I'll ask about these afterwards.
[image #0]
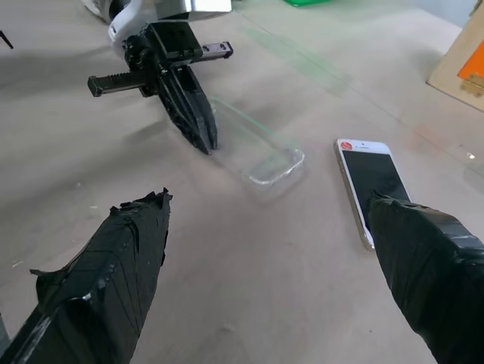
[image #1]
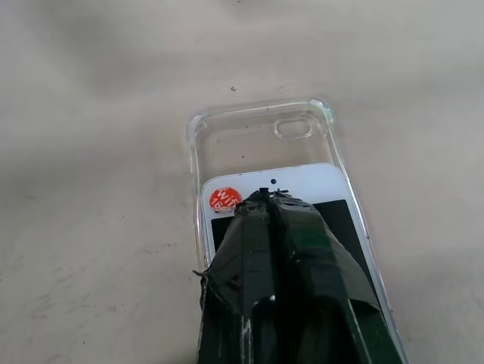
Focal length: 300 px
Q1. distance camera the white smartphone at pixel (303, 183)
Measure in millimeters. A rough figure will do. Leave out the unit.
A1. 107

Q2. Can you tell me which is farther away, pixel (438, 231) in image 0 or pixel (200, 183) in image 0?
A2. pixel (200, 183) in image 0

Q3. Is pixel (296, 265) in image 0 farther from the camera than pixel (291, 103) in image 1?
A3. yes

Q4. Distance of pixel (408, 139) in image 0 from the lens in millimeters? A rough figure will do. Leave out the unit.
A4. 301

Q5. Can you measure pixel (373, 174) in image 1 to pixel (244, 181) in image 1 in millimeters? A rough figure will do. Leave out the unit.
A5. 50

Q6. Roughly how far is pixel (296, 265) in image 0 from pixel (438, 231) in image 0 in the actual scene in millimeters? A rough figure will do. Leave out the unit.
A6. 139

